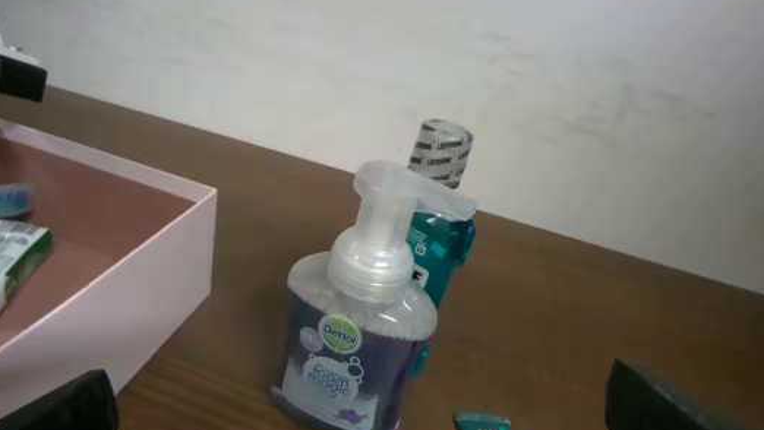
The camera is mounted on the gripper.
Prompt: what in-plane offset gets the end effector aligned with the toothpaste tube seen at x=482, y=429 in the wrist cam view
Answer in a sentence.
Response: Move 8.7 centimetres to the right and 17.2 centimetres down to align with the toothpaste tube seen at x=482, y=429.

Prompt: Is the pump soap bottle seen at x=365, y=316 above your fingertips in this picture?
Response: Yes.

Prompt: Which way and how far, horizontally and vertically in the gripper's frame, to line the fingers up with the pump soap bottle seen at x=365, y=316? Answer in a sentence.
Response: The gripper should go 1.0 centimetres to the right and 7.0 centimetres down.

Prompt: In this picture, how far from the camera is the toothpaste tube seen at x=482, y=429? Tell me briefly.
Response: The toothpaste tube seen at x=482, y=429 sits about 29.8 centimetres away.

